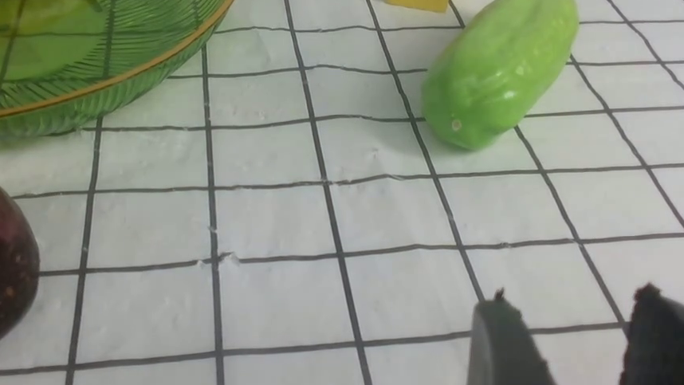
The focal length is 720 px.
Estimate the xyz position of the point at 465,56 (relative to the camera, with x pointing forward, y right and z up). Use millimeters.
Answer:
(301, 51, 56)

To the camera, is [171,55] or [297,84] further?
[297,84]

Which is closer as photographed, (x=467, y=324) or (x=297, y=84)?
(x=467, y=324)

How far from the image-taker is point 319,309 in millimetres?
259

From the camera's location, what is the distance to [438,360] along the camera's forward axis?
0.249m

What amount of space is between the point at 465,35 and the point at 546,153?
0.214 feet

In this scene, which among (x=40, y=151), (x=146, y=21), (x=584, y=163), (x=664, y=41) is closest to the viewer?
(x=40, y=151)

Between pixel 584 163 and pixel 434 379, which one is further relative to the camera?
pixel 584 163

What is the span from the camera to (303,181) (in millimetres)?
303

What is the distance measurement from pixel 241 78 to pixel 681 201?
0.666 feet

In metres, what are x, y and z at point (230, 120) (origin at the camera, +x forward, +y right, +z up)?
(0.327, -0.051, 0.033)

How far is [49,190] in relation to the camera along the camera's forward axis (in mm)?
285

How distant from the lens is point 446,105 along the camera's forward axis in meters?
0.304

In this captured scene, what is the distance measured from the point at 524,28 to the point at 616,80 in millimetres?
90

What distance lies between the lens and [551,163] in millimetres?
327

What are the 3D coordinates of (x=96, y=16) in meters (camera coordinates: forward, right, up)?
(0.373, -0.129, 0.093)

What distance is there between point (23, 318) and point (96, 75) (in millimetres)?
133

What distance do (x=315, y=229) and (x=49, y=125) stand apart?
11.8 cm

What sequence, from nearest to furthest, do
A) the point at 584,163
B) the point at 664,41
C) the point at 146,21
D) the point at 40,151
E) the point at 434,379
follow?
1. the point at 434,379
2. the point at 40,151
3. the point at 584,163
4. the point at 146,21
5. the point at 664,41

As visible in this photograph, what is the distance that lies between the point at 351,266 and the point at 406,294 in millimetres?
23

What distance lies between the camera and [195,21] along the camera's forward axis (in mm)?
359

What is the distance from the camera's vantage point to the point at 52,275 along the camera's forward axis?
256 millimetres

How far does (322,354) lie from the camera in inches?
9.68
